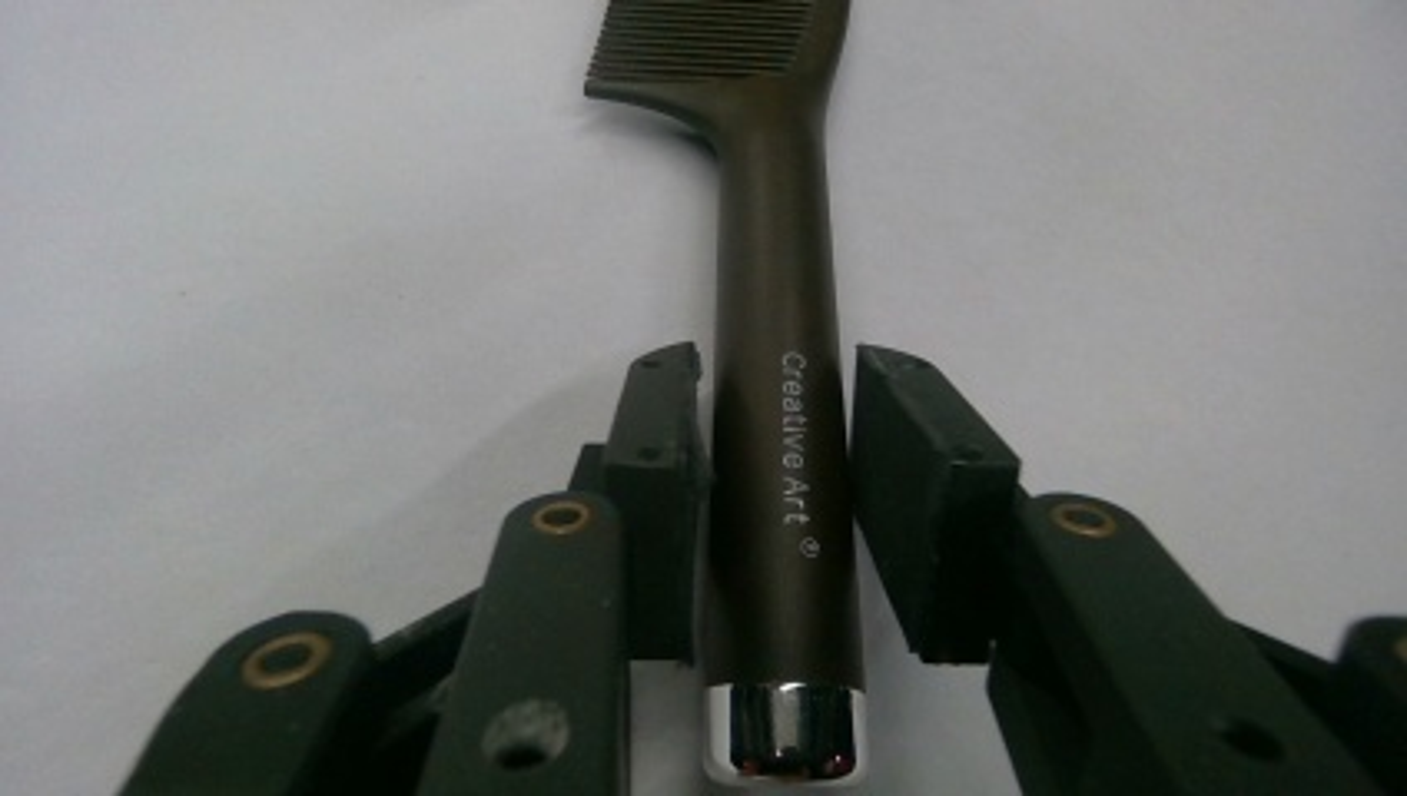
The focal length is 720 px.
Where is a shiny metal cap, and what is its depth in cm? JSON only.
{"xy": [784, 728], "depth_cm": 7.2}
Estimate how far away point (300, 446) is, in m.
0.11
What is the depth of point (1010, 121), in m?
0.16
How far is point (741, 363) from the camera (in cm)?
9.5
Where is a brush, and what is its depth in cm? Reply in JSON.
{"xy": [721, 61], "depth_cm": 13.2}
